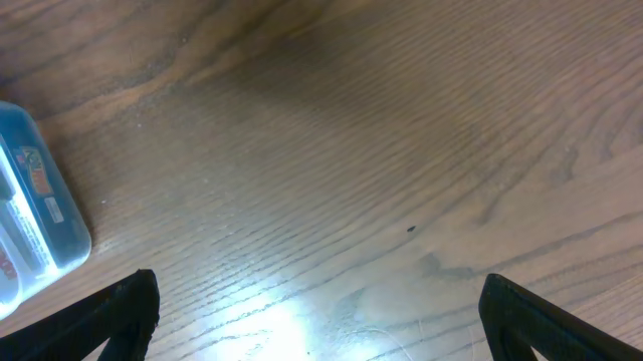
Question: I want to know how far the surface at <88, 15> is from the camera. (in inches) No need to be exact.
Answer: ~8 in

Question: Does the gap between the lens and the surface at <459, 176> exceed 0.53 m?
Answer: no

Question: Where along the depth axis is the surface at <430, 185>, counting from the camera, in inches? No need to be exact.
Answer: ~9 in

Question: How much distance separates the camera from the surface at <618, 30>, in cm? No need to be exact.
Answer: ~24 cm

